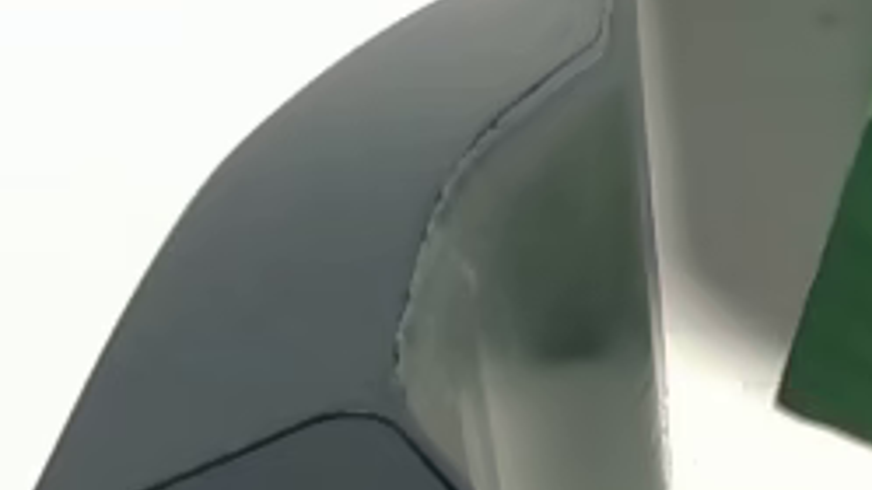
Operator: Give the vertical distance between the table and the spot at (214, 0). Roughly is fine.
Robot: 0 cm
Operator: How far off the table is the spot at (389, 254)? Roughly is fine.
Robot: 7 cm
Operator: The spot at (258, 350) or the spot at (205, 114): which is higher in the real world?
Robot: the spot at (258, 350)
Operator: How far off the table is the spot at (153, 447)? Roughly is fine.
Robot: 9 cm
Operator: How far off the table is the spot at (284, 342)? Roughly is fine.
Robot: 8 cm
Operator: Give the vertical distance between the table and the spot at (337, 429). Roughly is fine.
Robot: 9 cm
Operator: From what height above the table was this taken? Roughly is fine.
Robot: 12 cm
